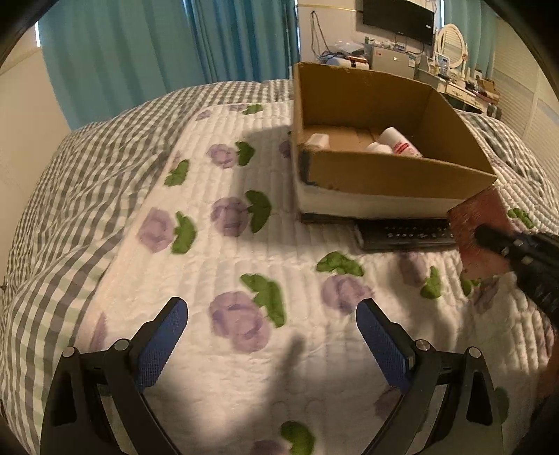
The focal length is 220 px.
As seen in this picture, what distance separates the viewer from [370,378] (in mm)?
131

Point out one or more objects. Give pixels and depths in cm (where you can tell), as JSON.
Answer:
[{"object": "pink case", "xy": [470, 217]}, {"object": "grey-and-white checked bedspread", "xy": [70, 217]}, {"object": "quilt", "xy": [245, 287], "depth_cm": 16.5}, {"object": "remote control", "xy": [405, 236], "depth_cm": 19.6}]

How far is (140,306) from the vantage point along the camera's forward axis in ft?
0.403

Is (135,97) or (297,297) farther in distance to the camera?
(135,97)

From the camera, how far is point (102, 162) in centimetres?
23.7

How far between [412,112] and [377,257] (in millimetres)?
259

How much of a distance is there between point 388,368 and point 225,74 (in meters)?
2.314

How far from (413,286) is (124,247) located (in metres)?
0.262

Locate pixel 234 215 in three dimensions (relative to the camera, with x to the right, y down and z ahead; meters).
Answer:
(-0.039, -0.025, 0.223)

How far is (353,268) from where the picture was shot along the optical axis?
0.195 metres

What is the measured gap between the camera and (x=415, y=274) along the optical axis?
0.604 feet

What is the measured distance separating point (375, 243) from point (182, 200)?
0.206 meters

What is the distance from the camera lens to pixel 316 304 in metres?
0.173

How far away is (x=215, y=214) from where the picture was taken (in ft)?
0.722

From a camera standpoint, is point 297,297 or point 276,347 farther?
point 297,297

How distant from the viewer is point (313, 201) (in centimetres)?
19.4

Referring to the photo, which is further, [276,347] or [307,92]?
[307,92]

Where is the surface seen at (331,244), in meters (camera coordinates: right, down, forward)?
(0.062, 0.005, 0.217)
